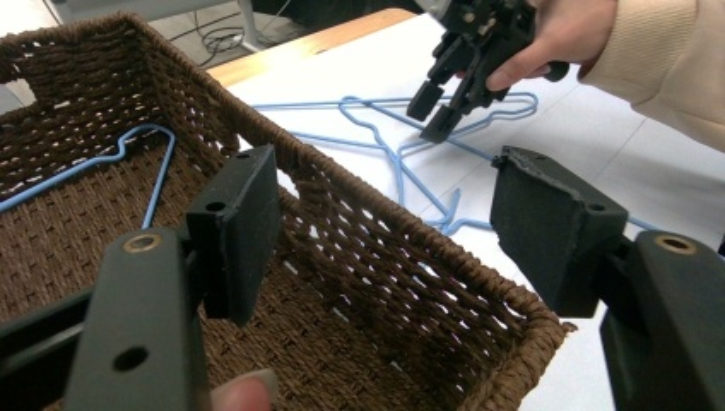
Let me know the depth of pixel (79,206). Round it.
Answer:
approximately 12 in
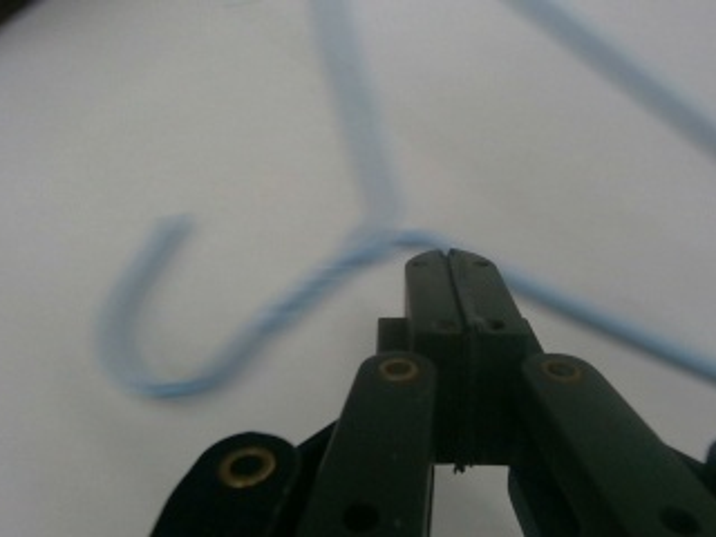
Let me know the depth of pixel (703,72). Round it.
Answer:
approximately 6 in
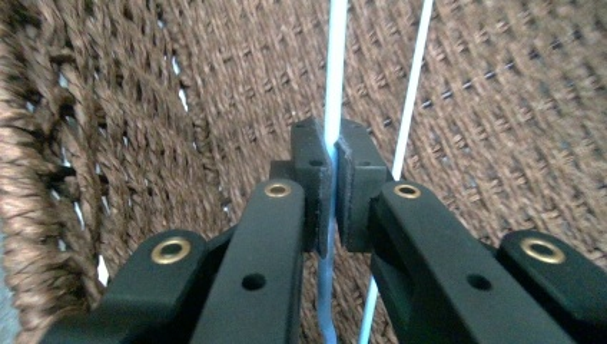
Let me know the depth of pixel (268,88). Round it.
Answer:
approximately 7 in
